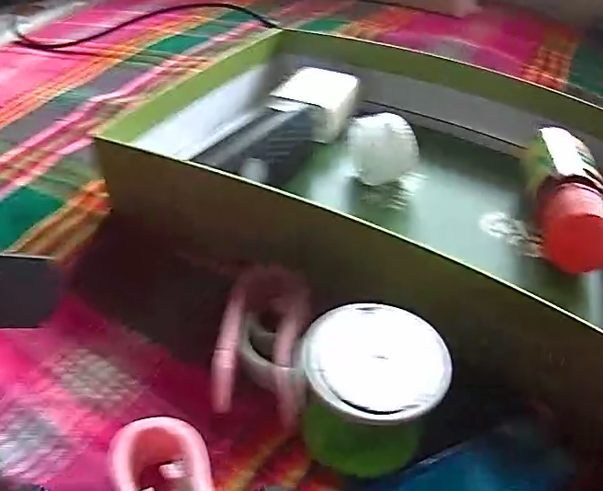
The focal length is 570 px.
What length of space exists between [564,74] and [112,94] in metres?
0.32

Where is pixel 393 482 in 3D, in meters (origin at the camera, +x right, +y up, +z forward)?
(0.024, -0.053, 0.123)

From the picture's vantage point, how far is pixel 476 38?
414 mm

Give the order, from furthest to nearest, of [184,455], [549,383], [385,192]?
1. [385,192]
2. [549,383]
3. [184,455]

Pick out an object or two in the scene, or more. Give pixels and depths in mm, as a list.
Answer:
- tray (333, 239): 165 mm

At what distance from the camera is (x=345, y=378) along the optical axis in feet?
0.41

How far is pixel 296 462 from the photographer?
13.9 centimetres

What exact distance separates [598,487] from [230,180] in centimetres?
14.2

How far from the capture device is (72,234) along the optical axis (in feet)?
0.69

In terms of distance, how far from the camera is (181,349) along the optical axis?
0.17 meters

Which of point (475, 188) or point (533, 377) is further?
point (475, 188)

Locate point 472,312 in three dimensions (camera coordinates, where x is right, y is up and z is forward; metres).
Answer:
(0.048, -0.016, 0.152)

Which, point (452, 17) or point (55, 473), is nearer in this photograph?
point (55, 473)

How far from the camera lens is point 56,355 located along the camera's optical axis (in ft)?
0.54

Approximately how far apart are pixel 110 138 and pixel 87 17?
33.5 centimetres

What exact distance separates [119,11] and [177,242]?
1.201 ft

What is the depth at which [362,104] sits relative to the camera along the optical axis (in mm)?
292

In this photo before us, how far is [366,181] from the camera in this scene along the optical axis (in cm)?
23.0
